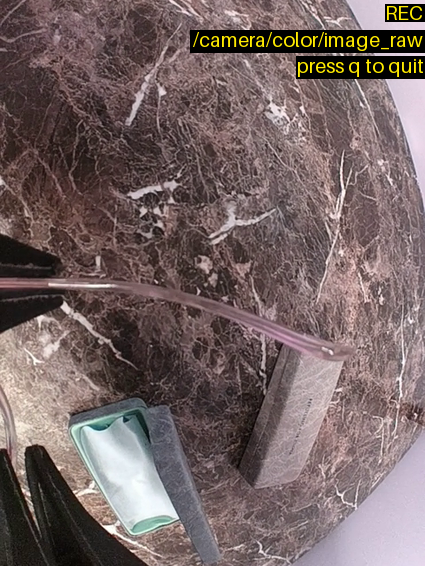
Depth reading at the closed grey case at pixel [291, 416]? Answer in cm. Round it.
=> 26 cm
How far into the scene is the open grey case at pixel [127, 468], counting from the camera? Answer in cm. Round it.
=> 22 cm
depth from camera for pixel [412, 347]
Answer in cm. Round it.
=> 42 cm
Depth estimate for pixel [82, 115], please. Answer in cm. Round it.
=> 19 cm
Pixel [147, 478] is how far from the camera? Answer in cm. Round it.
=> 23 cm
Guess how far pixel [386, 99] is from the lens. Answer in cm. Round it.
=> 33 cm
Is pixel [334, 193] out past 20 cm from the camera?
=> yes
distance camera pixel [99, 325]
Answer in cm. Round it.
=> 21 cm
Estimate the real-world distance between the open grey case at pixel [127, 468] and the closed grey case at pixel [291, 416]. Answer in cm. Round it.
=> 16 cm
